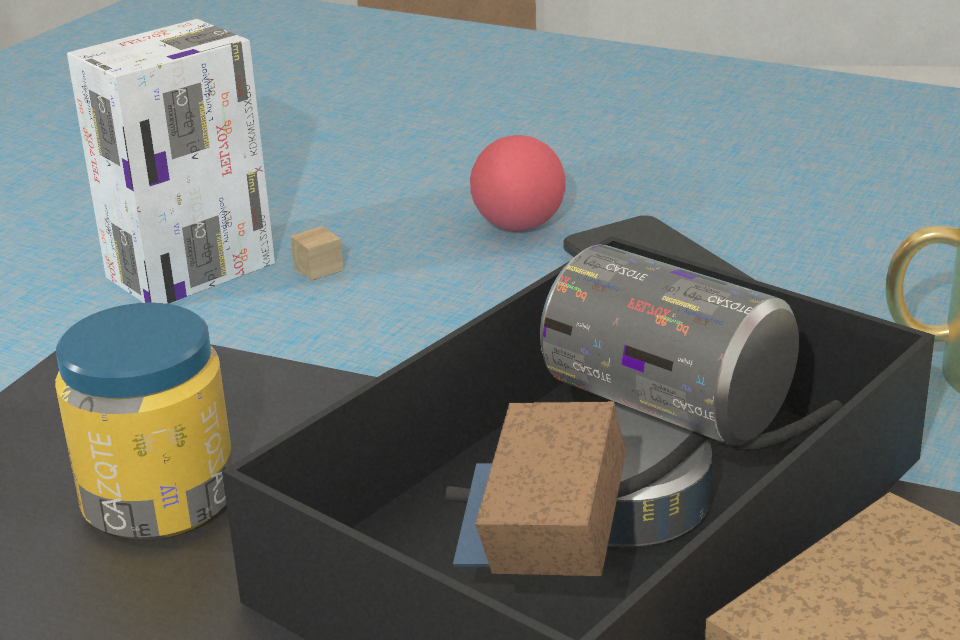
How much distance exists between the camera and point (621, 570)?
0.726 meters

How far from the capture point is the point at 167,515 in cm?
75.5

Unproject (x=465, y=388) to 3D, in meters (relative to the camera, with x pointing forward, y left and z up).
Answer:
(0.805, 0.008, -0.036)

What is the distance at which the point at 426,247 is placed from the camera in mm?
1051

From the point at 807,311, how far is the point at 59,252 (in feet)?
1.761

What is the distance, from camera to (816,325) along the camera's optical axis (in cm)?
80.7

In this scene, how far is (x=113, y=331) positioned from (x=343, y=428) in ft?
0.414

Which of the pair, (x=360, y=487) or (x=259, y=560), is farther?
(x=360, y=487)

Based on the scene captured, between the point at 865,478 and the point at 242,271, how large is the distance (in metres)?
0.456

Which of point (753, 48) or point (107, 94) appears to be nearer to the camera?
point (107, 94)

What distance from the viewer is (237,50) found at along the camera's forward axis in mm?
958

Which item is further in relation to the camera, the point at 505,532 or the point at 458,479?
the point at 458,479

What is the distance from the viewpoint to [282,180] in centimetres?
116.4

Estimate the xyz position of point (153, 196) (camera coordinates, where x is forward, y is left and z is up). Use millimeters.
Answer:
(955, 205, 78)

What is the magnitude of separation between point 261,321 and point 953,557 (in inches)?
18.94

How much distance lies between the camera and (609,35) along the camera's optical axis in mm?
3184

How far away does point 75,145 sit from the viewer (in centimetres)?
124.4
